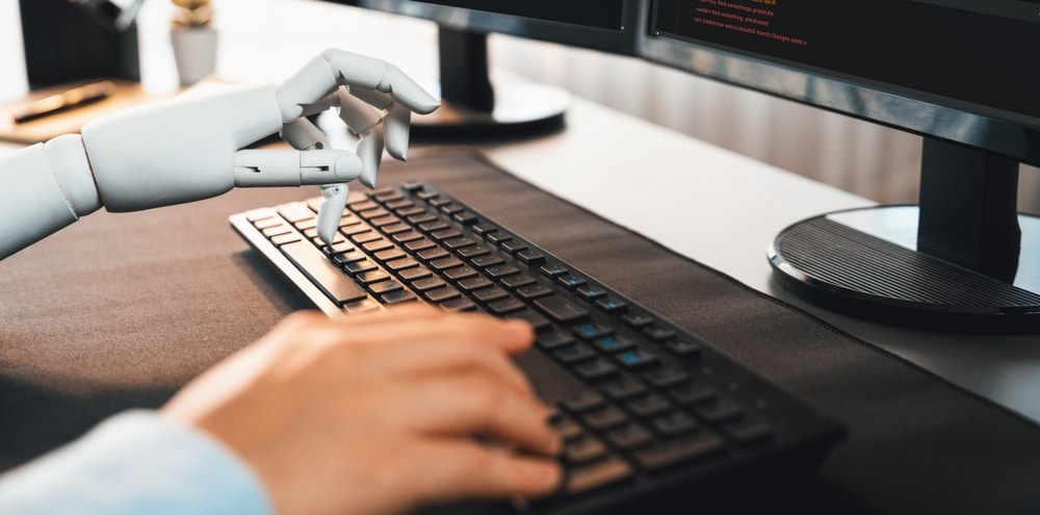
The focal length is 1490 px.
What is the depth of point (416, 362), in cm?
83.0
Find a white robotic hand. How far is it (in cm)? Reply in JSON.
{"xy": [361, 112], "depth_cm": 117.2}
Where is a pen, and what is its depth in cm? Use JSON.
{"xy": [66, 101], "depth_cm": 163.1}
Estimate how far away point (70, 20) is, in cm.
182.3
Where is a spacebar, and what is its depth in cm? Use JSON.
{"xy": [323, 273], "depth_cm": 107.3}
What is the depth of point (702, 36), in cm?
119.2
